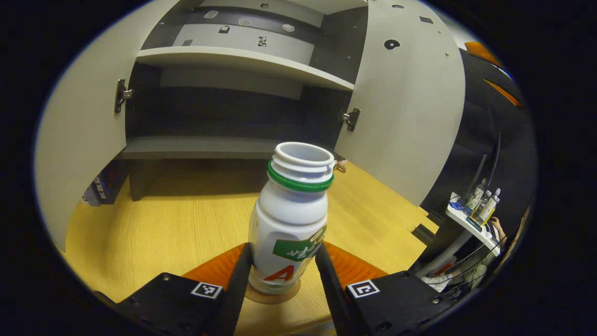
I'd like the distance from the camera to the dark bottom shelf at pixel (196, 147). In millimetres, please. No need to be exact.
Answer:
261 mm
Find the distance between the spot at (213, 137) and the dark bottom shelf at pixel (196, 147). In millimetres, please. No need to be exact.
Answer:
72 mm
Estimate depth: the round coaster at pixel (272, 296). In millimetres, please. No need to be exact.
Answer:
147 mm
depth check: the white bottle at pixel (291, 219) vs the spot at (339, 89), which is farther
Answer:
The spot at (339, 89)
